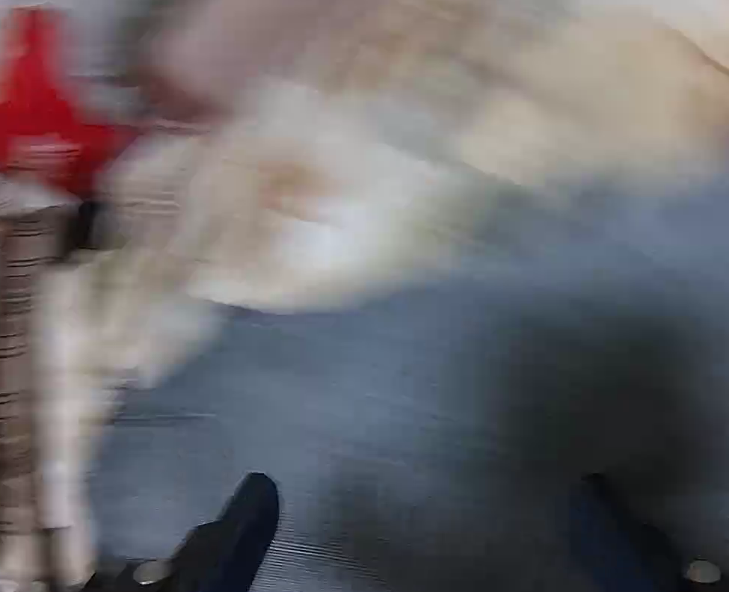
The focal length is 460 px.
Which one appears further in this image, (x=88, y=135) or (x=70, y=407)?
(x=88, y=135)

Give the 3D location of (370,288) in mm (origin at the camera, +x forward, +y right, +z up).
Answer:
(206, 3, 3)

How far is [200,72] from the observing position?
1.915 ft

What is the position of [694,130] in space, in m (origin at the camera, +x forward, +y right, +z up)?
(0.118, 0.108, 0.060)

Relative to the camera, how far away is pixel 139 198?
2.229ft

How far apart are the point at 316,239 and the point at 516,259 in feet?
0.440

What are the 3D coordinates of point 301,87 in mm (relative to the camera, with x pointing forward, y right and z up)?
(395, -62, 194)

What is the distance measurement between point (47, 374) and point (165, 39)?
53.4cm

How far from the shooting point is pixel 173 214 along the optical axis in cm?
52.3

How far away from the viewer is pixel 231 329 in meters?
0.265

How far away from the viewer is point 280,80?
0.454 metres

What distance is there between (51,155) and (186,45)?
12.63 inches

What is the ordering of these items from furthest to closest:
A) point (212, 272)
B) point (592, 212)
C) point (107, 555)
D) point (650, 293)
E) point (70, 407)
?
point (70, 407) → point (212, 272) → point (107, 555) → point (592, 212) → point (650, 293)

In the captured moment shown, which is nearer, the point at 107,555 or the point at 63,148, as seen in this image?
the point at 107,555

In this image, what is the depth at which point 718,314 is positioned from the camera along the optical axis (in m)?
0.097

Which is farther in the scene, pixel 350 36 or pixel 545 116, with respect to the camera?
pixel 350 36

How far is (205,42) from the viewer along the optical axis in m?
0.546

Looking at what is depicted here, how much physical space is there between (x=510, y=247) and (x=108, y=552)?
0.323 m

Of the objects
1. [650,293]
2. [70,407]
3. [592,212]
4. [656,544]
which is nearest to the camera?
[656,544]

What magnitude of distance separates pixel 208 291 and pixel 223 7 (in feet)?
1.376

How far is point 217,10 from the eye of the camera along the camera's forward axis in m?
0.509

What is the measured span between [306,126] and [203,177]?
0.196m

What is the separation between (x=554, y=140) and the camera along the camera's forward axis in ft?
0.541
